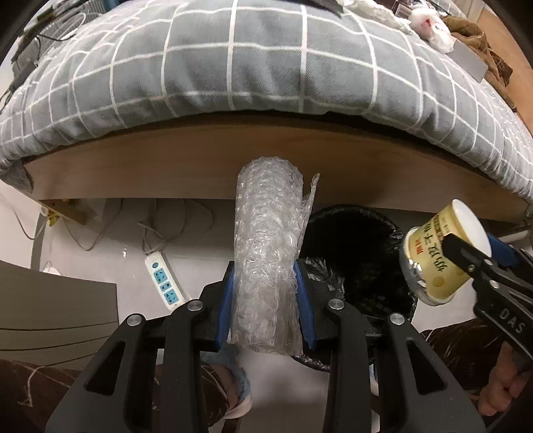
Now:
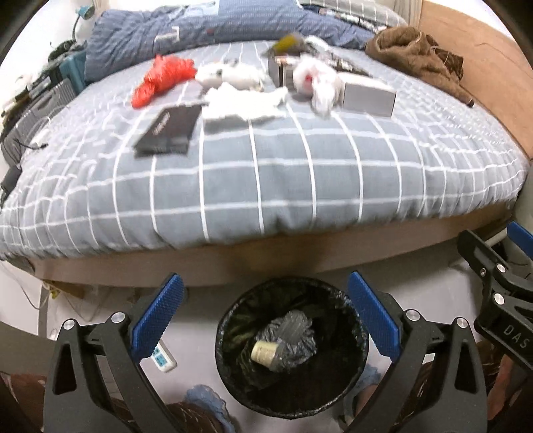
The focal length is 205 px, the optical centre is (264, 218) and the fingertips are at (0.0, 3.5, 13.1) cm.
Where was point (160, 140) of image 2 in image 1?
out of view
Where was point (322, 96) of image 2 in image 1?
[444, 39]
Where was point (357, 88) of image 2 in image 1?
[464, 49]
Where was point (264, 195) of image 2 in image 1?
[424, 85]
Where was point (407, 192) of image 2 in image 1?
[496, 145]
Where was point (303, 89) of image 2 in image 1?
[420, 28]
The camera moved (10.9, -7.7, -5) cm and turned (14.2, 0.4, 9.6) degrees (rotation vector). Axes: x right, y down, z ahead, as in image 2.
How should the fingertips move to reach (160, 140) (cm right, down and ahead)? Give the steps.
In image 1: out of view, so can't triangulate
Estimated depth: about 17.8 cm
Right of the camera: about -10.6 cm
Down from the camera: about -8.0 cm
Offset = (right, down, depth) - fingertips = (-10.6, -8.0, 17.8) - (0.0, 3.5, 13.1) = (-10.6, -11.5, 4.7) cm
Would the fingertips close on that exact spot? no
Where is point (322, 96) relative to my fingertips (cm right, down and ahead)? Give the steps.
In image 1: (444, 39)
Lens distortion: too large to triangulate
Estimated depth: about 19.2 cm
Right of the camera: about 6.5 cm
Down from the camera: about -13.7 cm
Offset = (right, down, depth) - fingertips = (6.5, -13.7, 19.2) - (0.0, 3.5, 13.1) = (6.5, -17.2, 6.1) cm
Would the fingertips close on that exact spot? no
